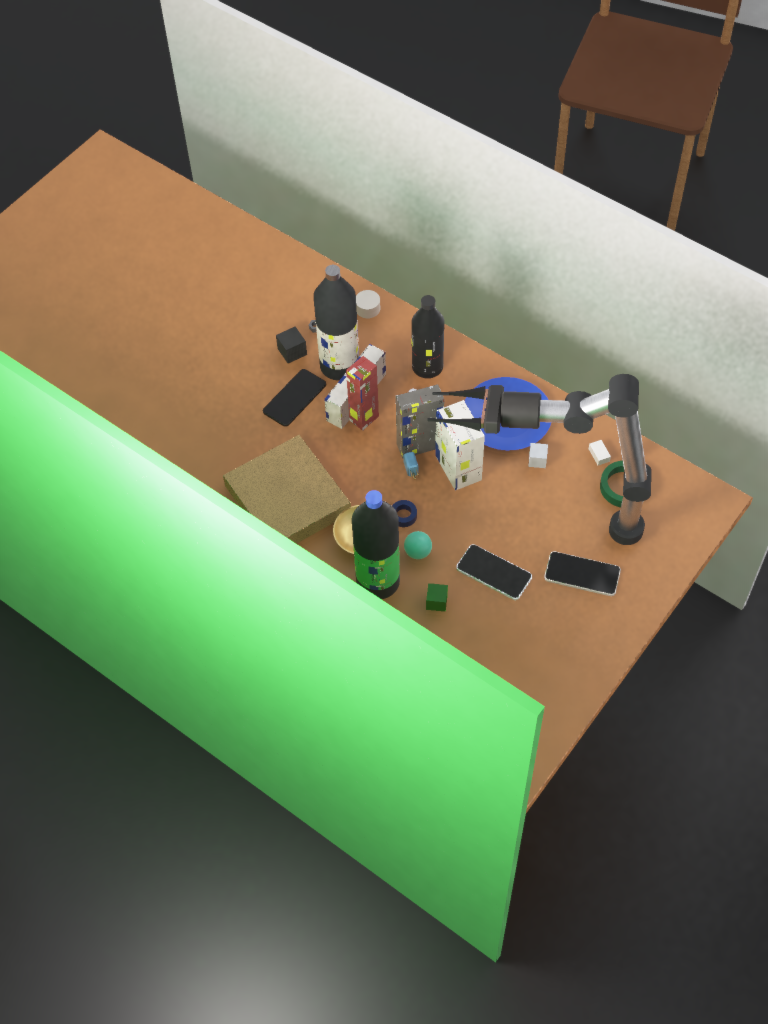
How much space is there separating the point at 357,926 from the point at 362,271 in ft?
5.508

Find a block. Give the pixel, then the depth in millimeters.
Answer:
[599,452], 3037 millimeters

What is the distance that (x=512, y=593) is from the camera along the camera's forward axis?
2876 millimetres

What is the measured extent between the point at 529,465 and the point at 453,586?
0.330 metres

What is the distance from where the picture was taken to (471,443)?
9.489ft

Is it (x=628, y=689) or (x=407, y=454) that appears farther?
(x=628, y=689)

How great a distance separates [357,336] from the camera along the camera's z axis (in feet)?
10.171

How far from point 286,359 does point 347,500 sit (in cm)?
41.6

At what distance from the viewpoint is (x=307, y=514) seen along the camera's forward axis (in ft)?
9.656

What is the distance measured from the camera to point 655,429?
11.613 ft

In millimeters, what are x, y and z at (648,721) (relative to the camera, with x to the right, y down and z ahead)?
(679, 538, 3719)

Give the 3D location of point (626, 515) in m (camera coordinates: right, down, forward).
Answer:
(0.481, 0.007, 2.871)

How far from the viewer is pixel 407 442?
3.016 m

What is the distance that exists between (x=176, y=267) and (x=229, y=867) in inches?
57.10

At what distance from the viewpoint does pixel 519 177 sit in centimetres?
318.4

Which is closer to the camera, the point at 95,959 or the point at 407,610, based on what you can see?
the point at 407,610

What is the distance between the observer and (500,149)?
3.164 meters

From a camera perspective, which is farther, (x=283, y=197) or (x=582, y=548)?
(x=283, y=197)
